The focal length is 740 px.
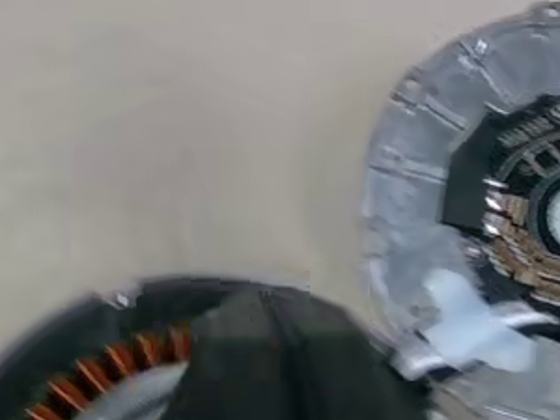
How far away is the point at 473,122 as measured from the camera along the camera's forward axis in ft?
0.504

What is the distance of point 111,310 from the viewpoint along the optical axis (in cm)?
13.2

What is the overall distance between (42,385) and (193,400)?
0.063 meters

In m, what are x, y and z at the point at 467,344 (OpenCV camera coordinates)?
(0.032, 0.024, 0.134)

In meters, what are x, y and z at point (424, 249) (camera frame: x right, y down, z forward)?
(0.026, 0.007, 0.143)

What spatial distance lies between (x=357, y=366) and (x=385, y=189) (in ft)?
0.257

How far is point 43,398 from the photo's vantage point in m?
0.123

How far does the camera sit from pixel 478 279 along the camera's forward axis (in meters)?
0.142

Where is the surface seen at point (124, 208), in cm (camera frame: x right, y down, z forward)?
(-3.9, 0.0, 18.3)

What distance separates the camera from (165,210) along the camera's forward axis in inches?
7.30

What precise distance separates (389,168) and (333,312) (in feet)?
0.223

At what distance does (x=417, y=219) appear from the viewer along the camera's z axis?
0.475ft

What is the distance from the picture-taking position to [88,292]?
165 millimetres

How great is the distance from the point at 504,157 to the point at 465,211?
0.015 metres

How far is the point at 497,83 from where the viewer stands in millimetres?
155

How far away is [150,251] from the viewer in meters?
0.176
